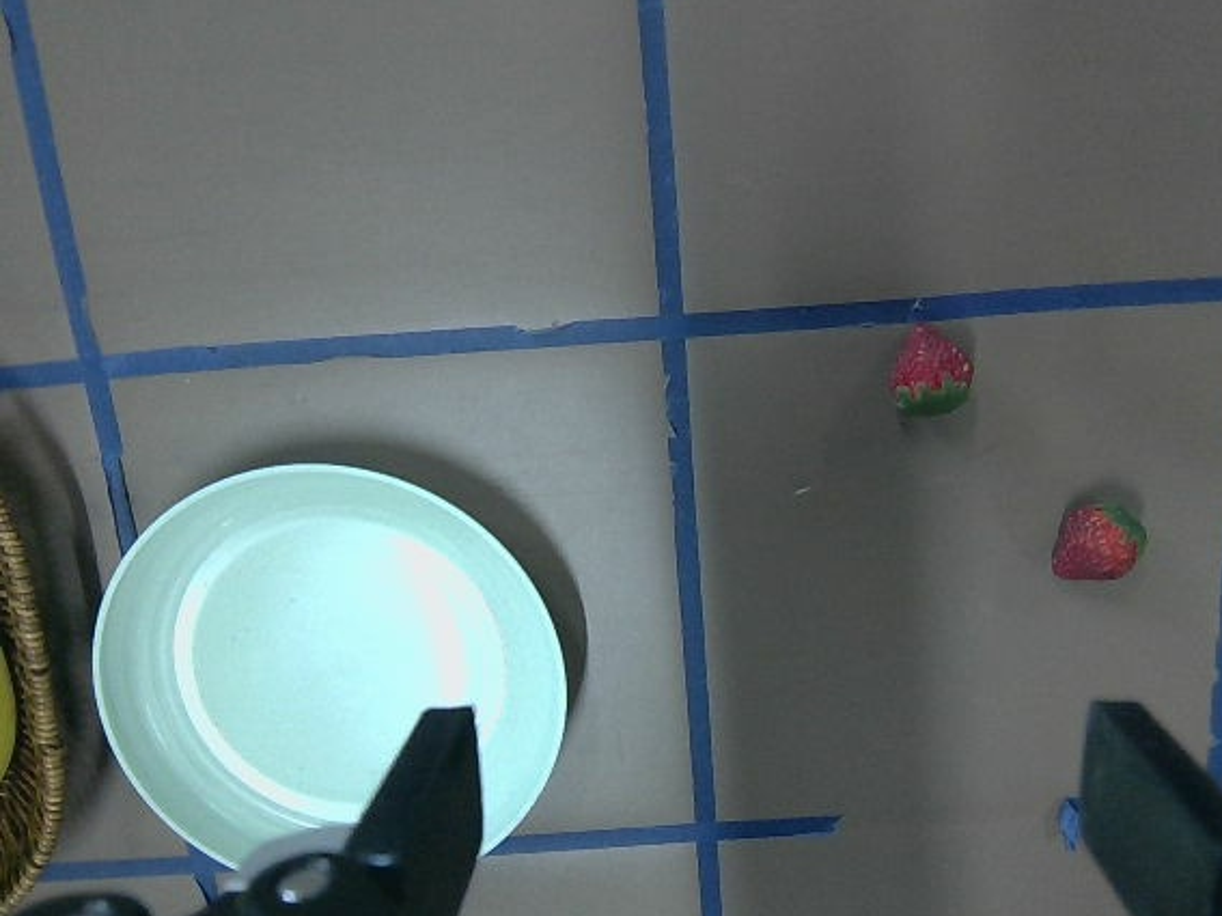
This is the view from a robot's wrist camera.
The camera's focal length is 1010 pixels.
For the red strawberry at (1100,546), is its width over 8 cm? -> No
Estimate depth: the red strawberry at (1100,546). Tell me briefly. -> About 40.6 cm from the camera.
